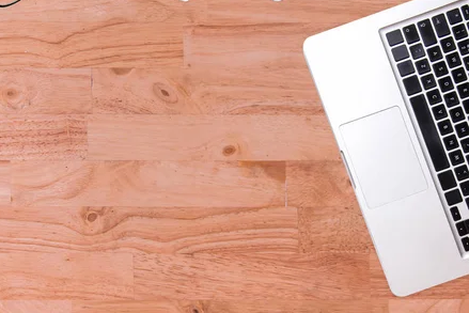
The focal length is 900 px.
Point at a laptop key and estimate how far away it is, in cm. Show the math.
Position in the image: (430, 132)
Endpoints: (416, 96), (443, 169)
Span in pixels = √((443 − 416)² + (169 − 96)²) = 78 px
Actual span ≈ 8.8 cm
Depth = focal length × actual span ÷ span in pixels = 900 × 8.8 ÷ 78 = 101.5 cm
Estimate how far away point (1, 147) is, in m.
1.059
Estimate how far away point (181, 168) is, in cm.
106.0
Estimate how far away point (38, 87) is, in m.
1.060
